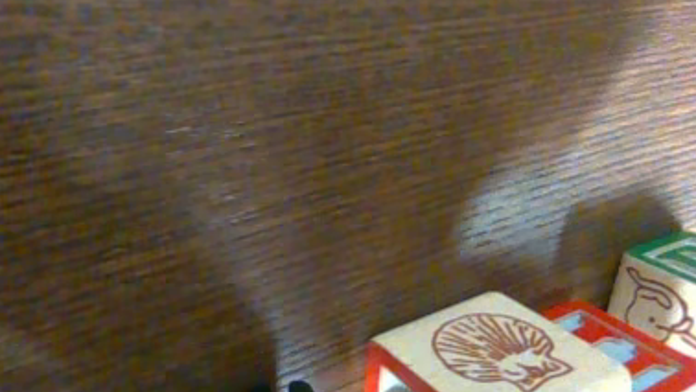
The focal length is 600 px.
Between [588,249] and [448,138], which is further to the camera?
[588,249]

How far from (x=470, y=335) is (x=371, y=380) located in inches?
0.74

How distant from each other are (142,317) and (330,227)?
3.1 centimetres

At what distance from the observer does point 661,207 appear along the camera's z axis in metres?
0.153

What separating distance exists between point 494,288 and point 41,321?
0.085 meters

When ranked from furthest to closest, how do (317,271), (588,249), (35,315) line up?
1. (588,249)
2. (317,271)
3. (35,315)

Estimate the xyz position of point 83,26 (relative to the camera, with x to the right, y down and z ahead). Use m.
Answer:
(-0.028, -0.018, 0.061)

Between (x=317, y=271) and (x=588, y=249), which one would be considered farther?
(x=588, y=249)

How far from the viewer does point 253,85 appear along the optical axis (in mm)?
76

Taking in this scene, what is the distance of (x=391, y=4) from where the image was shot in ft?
0.277

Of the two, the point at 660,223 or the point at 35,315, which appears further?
the point at 660,223

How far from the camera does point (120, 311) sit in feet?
0.244

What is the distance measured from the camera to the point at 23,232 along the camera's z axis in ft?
0.210

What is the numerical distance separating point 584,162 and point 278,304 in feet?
0.237

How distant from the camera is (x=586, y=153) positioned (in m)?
0.126

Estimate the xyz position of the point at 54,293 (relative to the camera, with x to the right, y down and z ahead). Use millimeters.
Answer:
(-35, 12, 68)

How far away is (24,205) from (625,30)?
0.109m

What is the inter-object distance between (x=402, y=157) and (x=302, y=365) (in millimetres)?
37

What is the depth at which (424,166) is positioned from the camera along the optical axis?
3.90 inches

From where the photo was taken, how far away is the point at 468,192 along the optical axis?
4.24 inches

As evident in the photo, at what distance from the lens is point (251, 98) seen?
0.076 m

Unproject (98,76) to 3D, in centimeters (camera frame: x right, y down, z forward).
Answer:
(-2.8, -1.3, 6.4)

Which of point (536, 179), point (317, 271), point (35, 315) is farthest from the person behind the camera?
point (536, 179)
